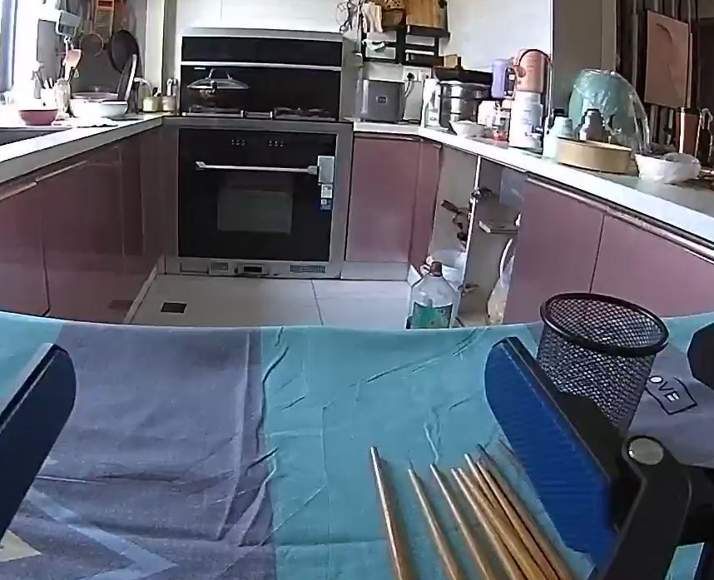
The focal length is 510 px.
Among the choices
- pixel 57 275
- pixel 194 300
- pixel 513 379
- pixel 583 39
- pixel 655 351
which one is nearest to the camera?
pixel 513 379

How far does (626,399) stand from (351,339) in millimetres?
240

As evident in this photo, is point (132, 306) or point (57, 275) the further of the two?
point (132, 306)

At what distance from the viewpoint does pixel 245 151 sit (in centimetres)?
229.9

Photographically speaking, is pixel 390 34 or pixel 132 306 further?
pixel 390 34

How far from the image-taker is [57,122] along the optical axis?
5.040 feet

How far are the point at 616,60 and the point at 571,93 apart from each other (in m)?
1.810

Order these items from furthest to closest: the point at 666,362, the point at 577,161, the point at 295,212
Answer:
the point at 295,212 → the point at 577,161 → the point at 666,362

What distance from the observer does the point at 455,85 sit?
2.101 meters

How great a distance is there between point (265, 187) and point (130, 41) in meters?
1.174

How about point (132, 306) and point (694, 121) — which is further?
point (132, 306)

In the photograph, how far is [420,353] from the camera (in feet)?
1.468

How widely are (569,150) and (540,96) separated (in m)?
0.668

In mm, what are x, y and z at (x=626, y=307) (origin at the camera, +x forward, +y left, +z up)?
(330, -192, -20)

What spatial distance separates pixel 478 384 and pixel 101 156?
1421mm

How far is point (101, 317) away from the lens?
58.27 inches

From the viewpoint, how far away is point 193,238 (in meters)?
2.420

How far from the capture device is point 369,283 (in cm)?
260.5

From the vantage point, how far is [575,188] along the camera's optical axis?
1192mm

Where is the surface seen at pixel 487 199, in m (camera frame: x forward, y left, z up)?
(1.833, -0.486, 0.319)

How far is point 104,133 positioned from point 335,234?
1.359 meters

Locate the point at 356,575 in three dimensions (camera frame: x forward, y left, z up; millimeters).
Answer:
(227, -5, -143)

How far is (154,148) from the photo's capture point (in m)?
2.166
